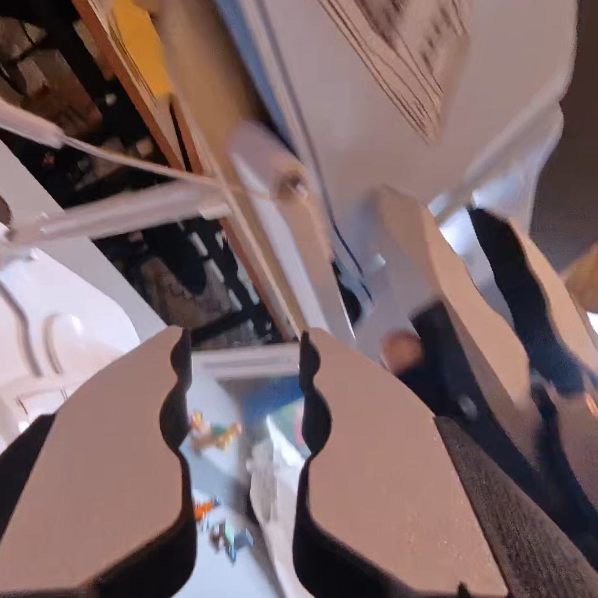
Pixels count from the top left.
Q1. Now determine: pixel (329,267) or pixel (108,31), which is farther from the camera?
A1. Pixel (108,31)

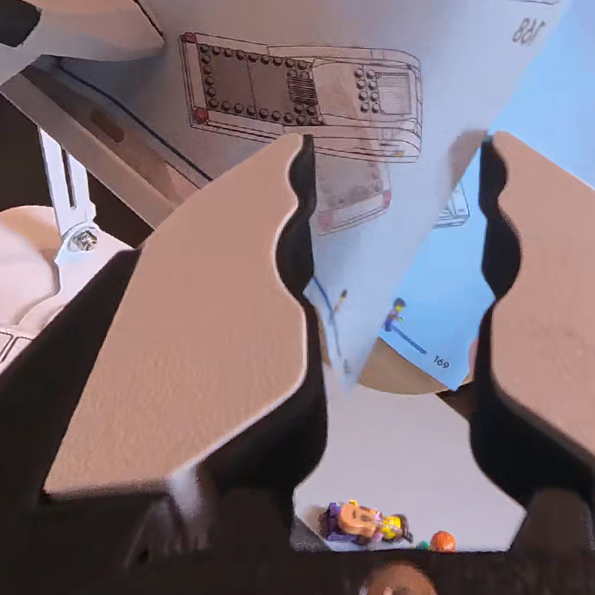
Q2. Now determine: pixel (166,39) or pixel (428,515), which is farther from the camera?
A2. Pixel (428,515)

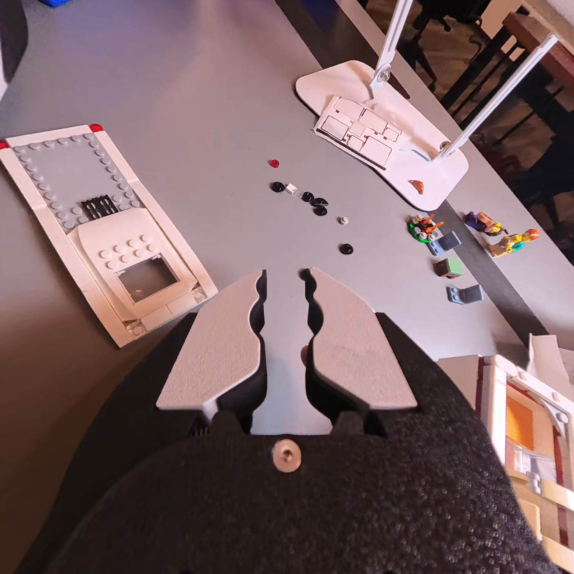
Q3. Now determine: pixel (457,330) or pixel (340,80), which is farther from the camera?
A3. Pixel (340,80)

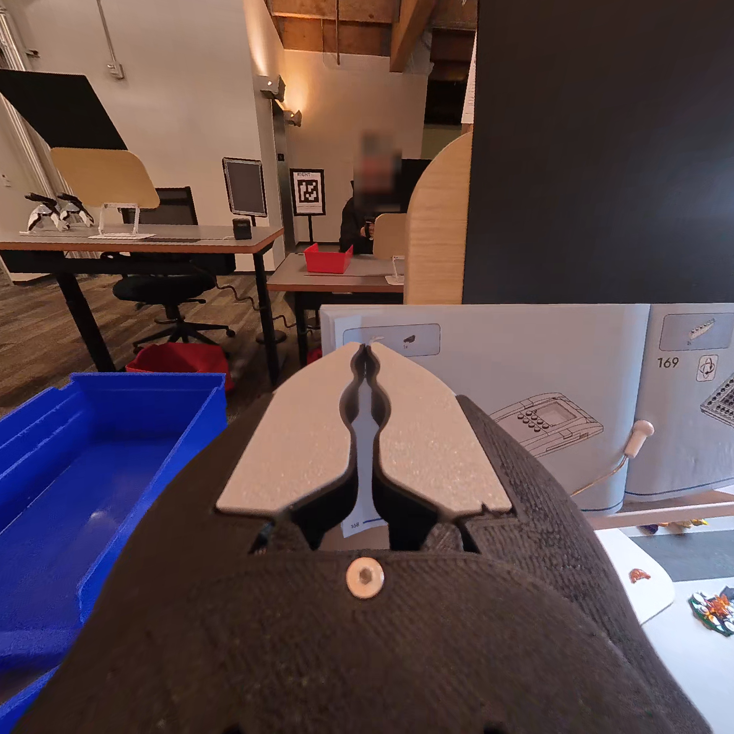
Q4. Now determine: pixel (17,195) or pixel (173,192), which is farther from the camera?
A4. Pixel (17,195)

